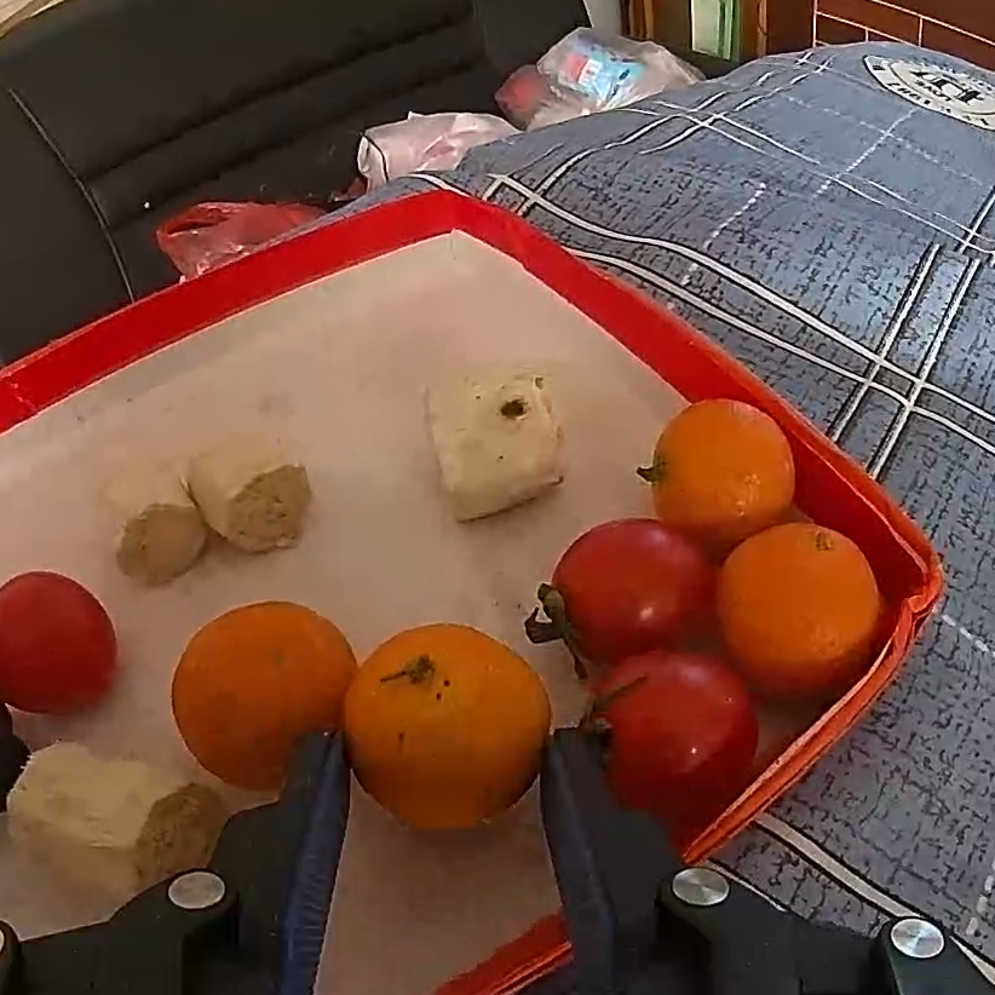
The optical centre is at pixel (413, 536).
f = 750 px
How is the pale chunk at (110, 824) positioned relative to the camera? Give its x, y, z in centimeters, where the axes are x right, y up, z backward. (-5.7, -4.7, -11.6)
